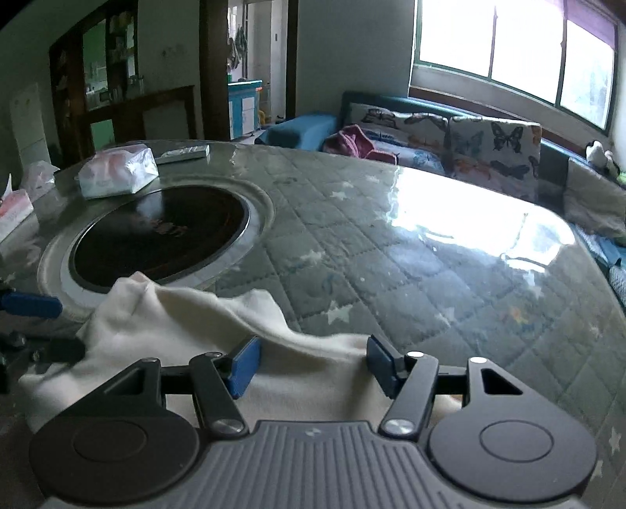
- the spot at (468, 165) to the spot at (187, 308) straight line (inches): 67.7
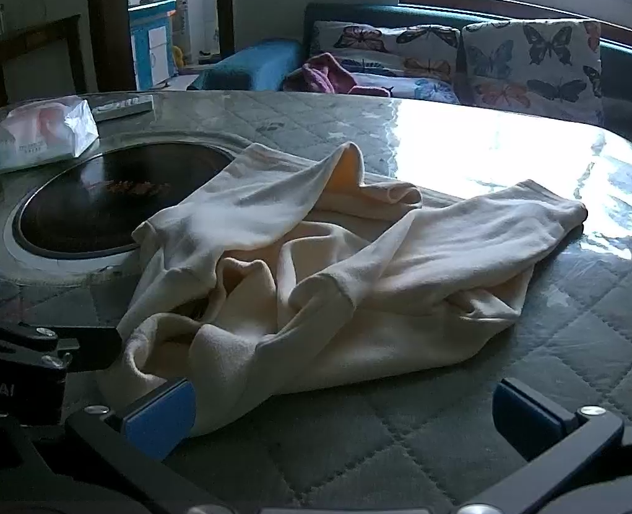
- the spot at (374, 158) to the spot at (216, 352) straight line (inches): 12.4
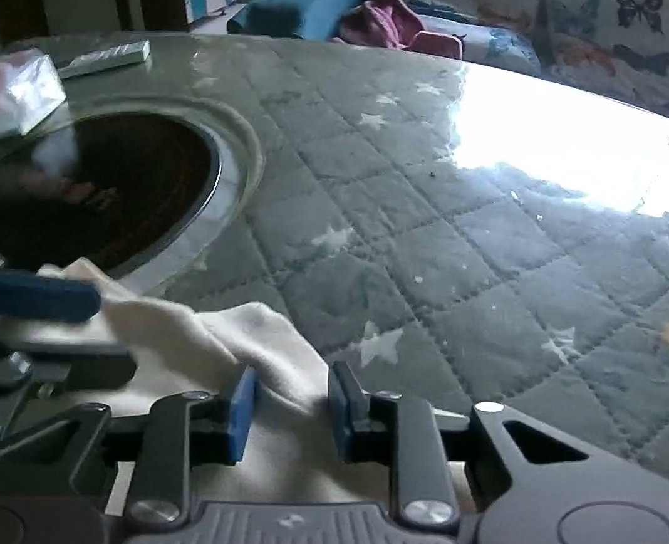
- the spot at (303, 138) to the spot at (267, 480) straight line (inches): 10.0
